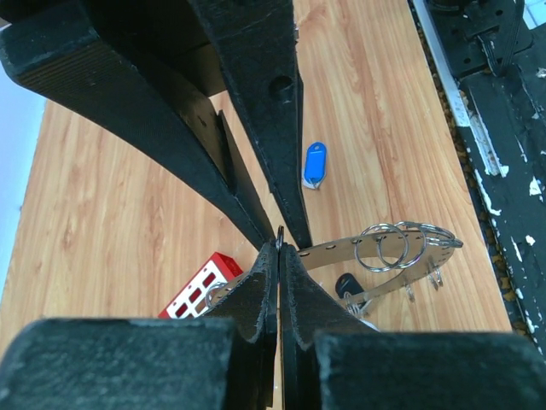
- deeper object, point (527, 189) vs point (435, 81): point (435, 81)
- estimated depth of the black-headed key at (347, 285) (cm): 33.7
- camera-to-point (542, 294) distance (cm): 26.5
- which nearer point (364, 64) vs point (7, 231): point (364, 64)
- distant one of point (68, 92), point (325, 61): point (325, 61)
